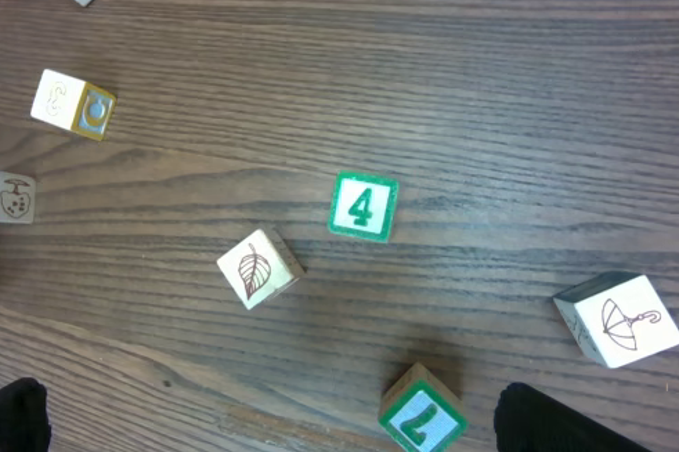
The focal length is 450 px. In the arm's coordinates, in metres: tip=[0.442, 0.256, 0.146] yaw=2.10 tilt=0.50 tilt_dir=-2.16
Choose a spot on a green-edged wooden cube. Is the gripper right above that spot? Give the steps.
Green-edged wooden cube: at (364, 192)
Spot straight below the gripper: (348, 310)
Offset right in the picture ≈ 0.010 m
Offset up in the picture ≈ 0.059 m
Picture right, in the arm's axes = (cos(yaw), sin(yaw)) = (cos(2.10), sin(2.10)) = (-0.505, 0.863)
Picture up, in the arm's axes = (-sin(yaw), cos(yaw)) = (-0.863, -0.505)
Move = offset right × picture right + offset up × picture up = 0.010 × (-0.505, 0.863) + 0.059 × (-0.863, -0.505) = (-0.056, -0.021) m
New position = tip + move = (0.442, 0.256) + (-0.056, -0.021) = (0.386, 0.235) m
Length of the move = √((-0.056)² + (-0.021)²) = 0.060 m
Lined up (within 0.02 m)? 0.060 ≥ 0.02, so no
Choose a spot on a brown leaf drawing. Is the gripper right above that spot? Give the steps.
Brown leaf drawing: at (253, 268)
Spot straight below the gripper: (348, 310)
Offset right in the picture ≈ -0.043 m
Offset up in the picture ≈ 0.023 m
Picture right, in the arm's axes = (cos(yaw), sin(yaw)) = (cos(2.10), sin(2.10)) = (-0.505, 0.863)
Picture up, in the arm's axes = (-sin(yaw), cos(yaw)) = (-0.863, -0.505)
Move = offset right × picture right + offset up × picture up = -0.043 × (-0.505, 0.863) + 0.023 × (-0.863, -0.505) = (0.002, -0.049) m
New position = tip + move = (0.442, 0.256) + (0.002, -0.049) = (0.444, 0.207) m
Length of the move = √(0.002² + (-0.049)²) = 0.049 m
Lined up (within 0.02 m)? 0.049 ≥ 0.02, so no
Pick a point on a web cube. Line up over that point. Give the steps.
Web cube: at (72, 105)
Spot straight below the gripper: (348, 310)
Offset right in the picture ≈ -0.154 m
Offset up in the picture ≈ 0.113 m
Picture right, in the arm's axes = (cos(yaw), sin(yaw)) = (cos(2.10), sin(2.10)) = (-0.505, 0.863)
Picture up, in the arm's axes = (-sin(yaw), cos(yaw)) = (-0.863, -0.505)
Move = offset right × picture right + offset up × picture up = -0.154 × (-0.505, 0.863) + 0.113 × (-0.863, -0.505) = (-0.020, -0.190) m
New position = tip + move = (0.442, 0.256) + (-0.020, -0.190) = (0.422, 0.066) m
Length of the move = √((-0.020)² + (-0.190)²) = 0.191 m
Lined up before moving (within 0.02 m)? 0.191 ≥ 0.02, so no
